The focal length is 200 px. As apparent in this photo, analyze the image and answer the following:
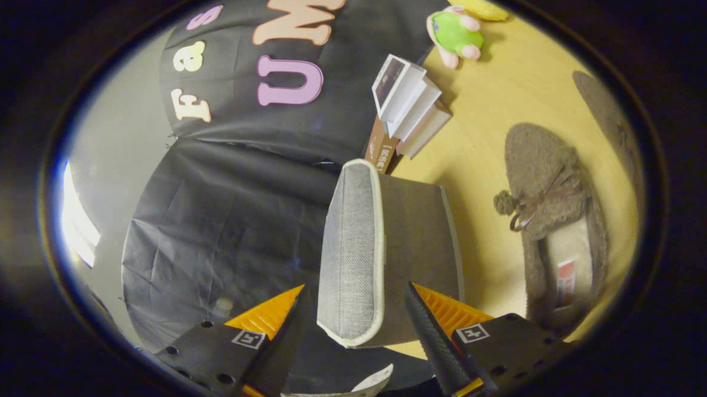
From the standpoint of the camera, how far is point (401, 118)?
0.375 metres

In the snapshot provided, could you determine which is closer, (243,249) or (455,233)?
(455,233)

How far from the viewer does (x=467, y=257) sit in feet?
0.775

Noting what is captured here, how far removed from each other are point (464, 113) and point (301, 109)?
2.560ft

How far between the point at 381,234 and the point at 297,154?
3.253 ft

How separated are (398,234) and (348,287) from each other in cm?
9.3

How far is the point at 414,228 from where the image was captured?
0.242 meters

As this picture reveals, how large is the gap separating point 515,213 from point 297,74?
2.964 ft

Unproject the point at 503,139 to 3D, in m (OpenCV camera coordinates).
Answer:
(0.206, -0.099, 0.205)

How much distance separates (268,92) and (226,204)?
660 mm

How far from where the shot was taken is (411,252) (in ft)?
0.719

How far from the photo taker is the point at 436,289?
202mm

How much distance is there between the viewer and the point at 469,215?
253 mm

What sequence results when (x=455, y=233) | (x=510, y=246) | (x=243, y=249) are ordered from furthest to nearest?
(x=243, y=249) > (x=455, y=233) > (x=510, y=246)

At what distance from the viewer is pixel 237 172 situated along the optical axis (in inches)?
37.61

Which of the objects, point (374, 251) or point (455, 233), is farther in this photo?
point (455, 233)

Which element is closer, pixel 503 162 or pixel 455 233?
pixel 503 162

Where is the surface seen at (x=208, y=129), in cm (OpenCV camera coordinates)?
(-90.5, -51.2, 91.1)

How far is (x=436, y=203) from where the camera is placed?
28.8 cm

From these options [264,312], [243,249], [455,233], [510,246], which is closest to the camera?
[264,312]

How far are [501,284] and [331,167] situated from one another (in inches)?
40.71

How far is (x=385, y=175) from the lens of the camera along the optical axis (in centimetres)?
28.4

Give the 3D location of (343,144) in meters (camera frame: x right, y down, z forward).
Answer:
(-0.055, -0.340, 1.036)
